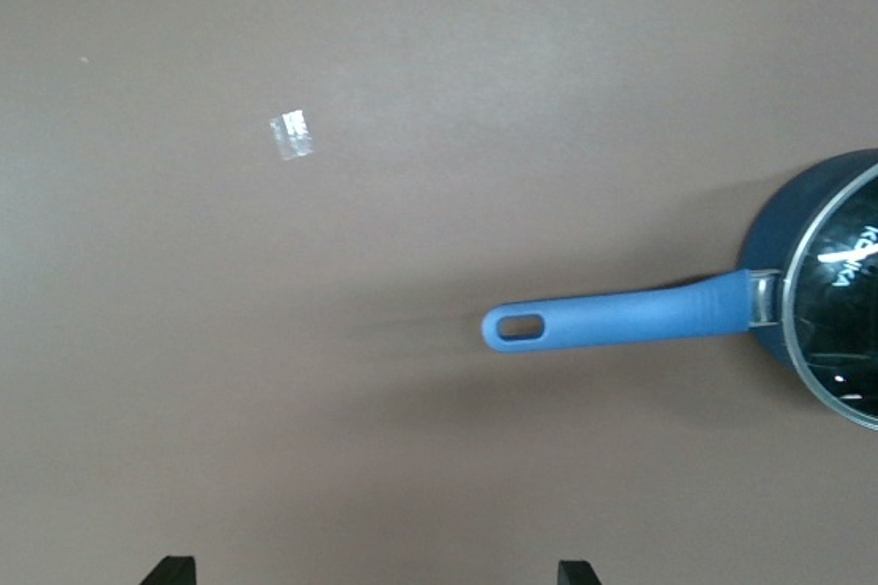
(1) How far off is the pot at <848, 310> from the hand's fingertips? Tell me briefly.
Solution: roughly 347mm
(2) If you want to line up with the handle at <619, 315>, is it a left or a right move? Tell me briefly.
Solution: Confirmed: right.
